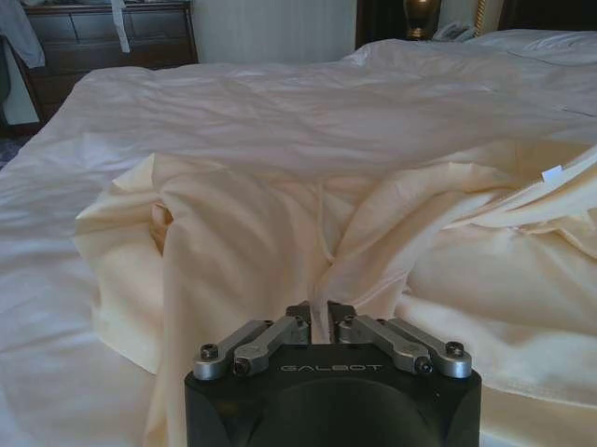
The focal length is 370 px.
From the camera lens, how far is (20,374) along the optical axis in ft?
0.739

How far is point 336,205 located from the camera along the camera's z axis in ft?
1.340

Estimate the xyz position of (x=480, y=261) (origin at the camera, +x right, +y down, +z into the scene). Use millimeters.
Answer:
(159, 29, 323)

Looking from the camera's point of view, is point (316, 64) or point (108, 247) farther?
point (316, 64)

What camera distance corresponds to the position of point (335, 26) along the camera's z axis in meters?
3.453

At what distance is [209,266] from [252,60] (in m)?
3.481

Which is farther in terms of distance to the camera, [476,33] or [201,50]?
[201,50]

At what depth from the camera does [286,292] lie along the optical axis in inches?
10.36

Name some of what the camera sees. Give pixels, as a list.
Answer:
- cream fabric [279,234]

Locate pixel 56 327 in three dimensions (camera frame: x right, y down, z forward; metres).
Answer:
(-0.170, 0.069, 0.254)

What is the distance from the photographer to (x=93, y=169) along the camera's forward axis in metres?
0.535

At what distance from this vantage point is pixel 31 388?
8.55 inches

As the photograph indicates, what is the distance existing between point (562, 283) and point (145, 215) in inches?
13.83

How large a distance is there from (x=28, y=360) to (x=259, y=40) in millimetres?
3544

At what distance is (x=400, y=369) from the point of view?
12.2cm

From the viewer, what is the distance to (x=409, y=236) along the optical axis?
0.325 metres

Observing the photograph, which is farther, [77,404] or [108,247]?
[108,247]

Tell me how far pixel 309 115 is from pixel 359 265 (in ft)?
1.701
